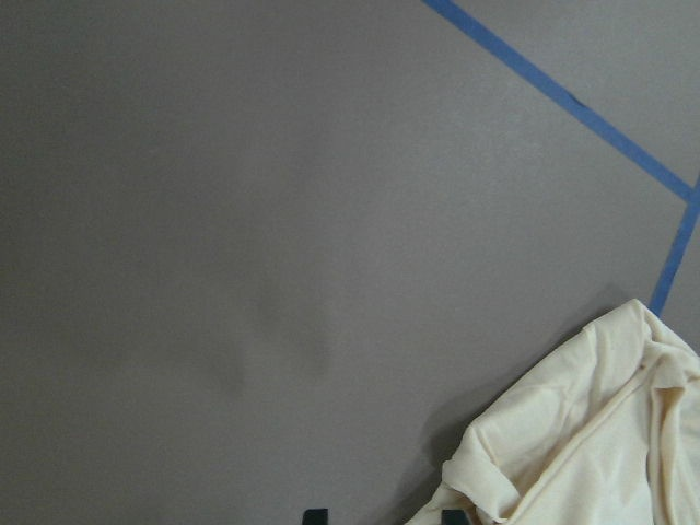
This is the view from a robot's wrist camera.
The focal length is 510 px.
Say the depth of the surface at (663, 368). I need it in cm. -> 27.5 cm.
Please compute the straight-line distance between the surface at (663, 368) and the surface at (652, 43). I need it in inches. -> 7.2 in.
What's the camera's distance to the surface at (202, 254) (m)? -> 0.210 m.
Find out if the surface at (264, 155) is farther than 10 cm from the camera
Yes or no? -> Yes.
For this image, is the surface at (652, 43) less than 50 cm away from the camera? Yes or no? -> Yes.
